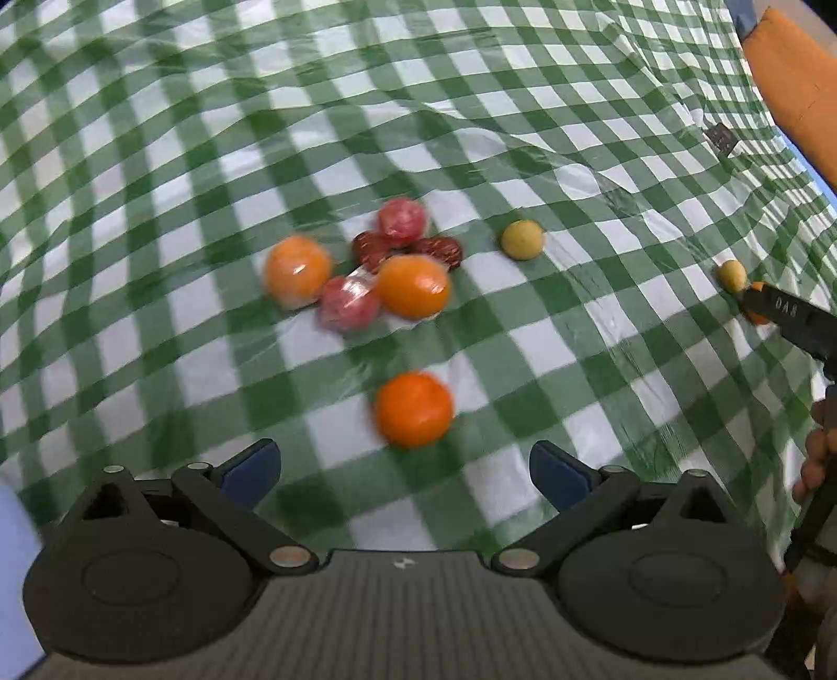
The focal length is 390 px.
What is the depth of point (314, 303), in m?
0.22
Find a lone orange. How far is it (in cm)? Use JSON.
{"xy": [414, 409], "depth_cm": 17.6}
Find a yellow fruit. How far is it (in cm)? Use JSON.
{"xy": [522, 239], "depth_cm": 23.5}
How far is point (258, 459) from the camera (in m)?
0.12
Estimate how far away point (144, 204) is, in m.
0.25
